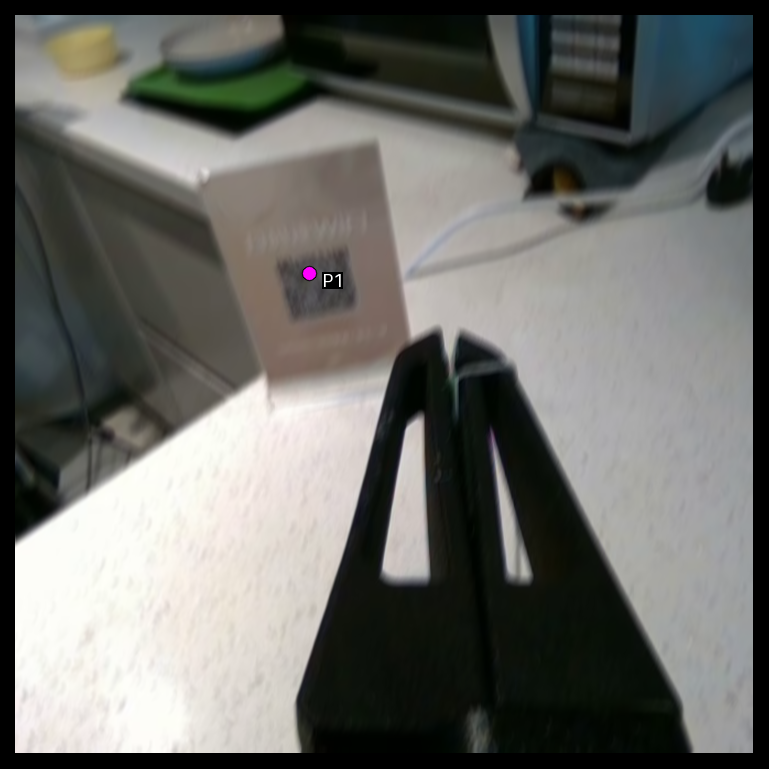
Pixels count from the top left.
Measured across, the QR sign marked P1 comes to 0.042 metres.
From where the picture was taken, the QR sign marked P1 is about 0.409 metres away.
